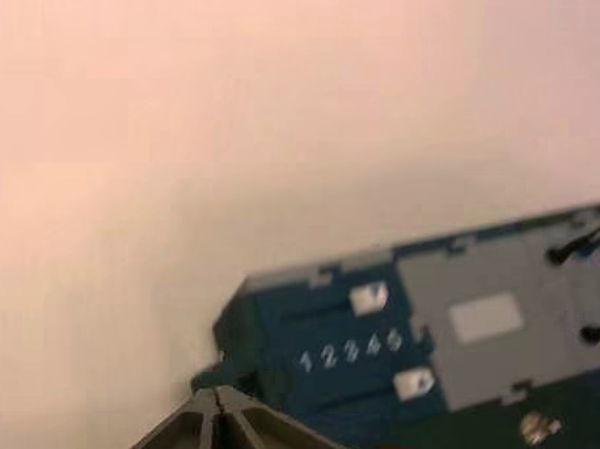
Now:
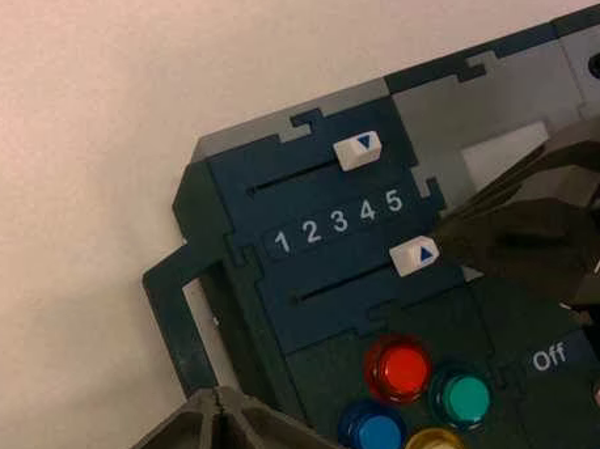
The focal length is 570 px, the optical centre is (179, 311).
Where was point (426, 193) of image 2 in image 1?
[420, 337]
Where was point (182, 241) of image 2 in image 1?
[221, 356]
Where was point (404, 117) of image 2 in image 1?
[405, 277]
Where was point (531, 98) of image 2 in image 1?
[501, 275]
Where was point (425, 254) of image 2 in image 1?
[421, 382]
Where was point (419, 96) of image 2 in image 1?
[417, 264]
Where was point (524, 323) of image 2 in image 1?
out of view
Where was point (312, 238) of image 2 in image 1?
[330, 361]
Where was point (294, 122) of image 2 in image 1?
[321, 269]
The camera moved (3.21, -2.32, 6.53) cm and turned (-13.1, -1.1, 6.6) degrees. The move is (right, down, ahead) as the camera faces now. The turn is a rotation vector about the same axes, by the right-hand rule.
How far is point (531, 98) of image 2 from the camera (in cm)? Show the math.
Same point in image 1: (501, 275)
Lens distortion: small
With the camera's turn undone = (501, 275) rotated by (13.1, 1.1, -6.6) degrees = (518, 98)
Disparity in x = 518 - 531 = -13 px
Pixels from centre = 518 - 179 = 339 px
Depth = (focal length * move right - pixels from centre * move ahead) / disparity = (570 * 3.21 - 339 * 6.53) / (-13) = (1829.7 - 2213.67) / (-13) = -383.97 / (-13) = 29.5 cm
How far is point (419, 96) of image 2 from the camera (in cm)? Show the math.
Same point in image 1: (417, 264)
Lens distortion: small
With the camera's turn undone = (417, 264) rotated by (13.1, 1.1, -6.6) degrees = (428, 97)
Disparity in x = 428 - 419 = 9 px, too small to triangulate
Depth ~ 28.3 cm
